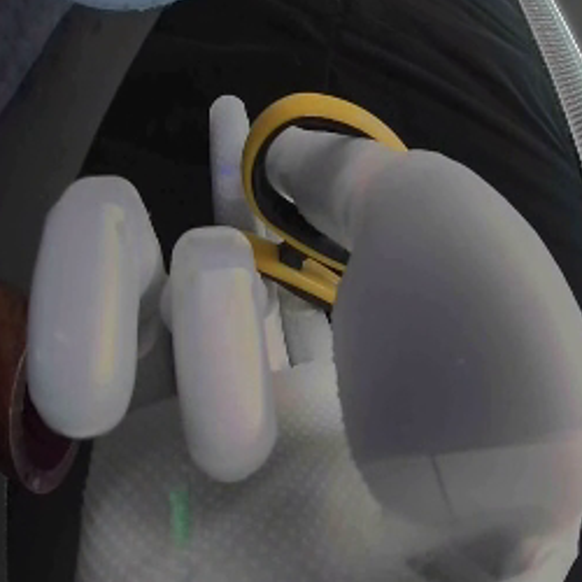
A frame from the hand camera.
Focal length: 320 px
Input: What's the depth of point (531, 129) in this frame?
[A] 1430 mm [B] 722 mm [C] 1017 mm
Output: [C]
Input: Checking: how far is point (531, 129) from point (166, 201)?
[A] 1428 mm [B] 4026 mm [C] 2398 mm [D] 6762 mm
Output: [A]
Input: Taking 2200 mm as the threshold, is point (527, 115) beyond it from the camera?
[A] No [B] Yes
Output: [A]
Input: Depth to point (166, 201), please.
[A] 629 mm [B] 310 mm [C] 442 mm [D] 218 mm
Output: [A]
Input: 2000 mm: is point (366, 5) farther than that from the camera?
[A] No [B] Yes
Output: [A]
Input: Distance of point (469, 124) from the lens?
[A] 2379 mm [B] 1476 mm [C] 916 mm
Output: [C]
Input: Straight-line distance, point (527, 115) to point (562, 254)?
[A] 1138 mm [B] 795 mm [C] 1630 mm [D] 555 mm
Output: [D]
